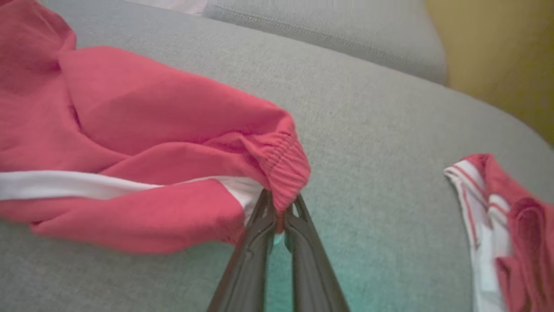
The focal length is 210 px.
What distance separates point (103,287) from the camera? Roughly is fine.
10 cm

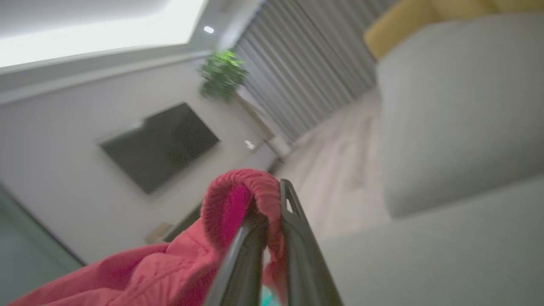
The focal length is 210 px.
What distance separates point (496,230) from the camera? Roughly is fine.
22 cm

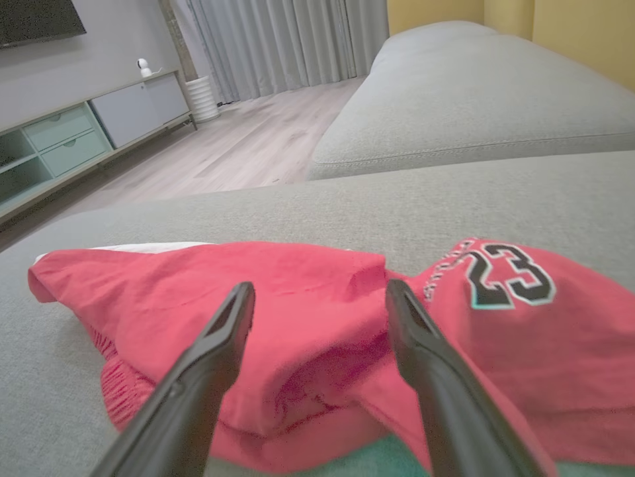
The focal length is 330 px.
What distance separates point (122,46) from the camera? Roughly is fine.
265 cm

